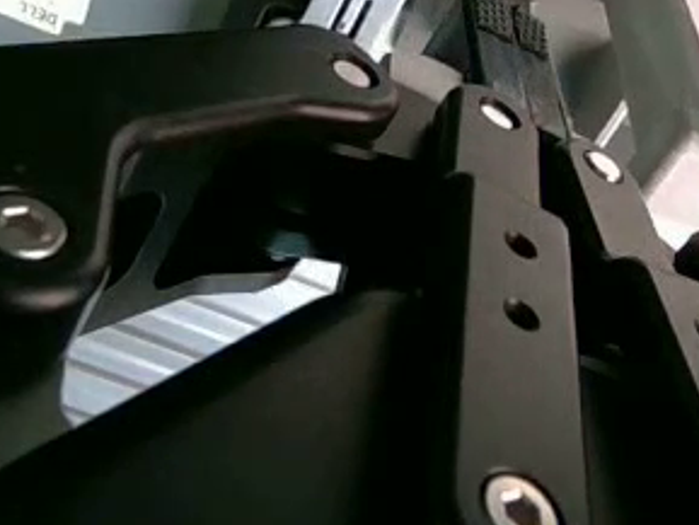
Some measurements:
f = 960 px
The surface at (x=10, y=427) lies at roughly 76 millimeters from the camera.
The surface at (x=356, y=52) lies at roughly 123 millimeters from the camera.
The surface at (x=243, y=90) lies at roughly 104 millimeters from the camera.
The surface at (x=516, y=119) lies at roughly 128 millimeters from the camera.
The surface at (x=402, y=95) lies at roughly 131 millimeters from the camera.
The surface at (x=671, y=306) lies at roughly 99 millimeters from the camera.
